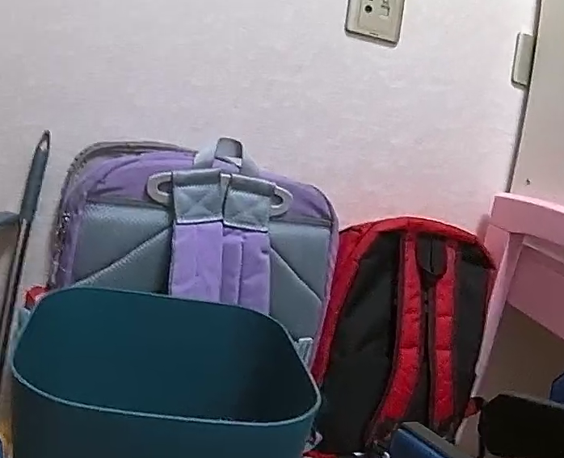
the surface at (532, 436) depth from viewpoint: 15.7 centimeters
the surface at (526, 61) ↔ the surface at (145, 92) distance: 60.1 centimeters
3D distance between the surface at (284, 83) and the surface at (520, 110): 40.3 centimeters
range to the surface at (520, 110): 93.0 centimeters
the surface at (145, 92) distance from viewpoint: 76.8 centimeters
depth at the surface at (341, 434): 80.6 centimeters
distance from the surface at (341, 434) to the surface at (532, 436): 68.7 centimeters
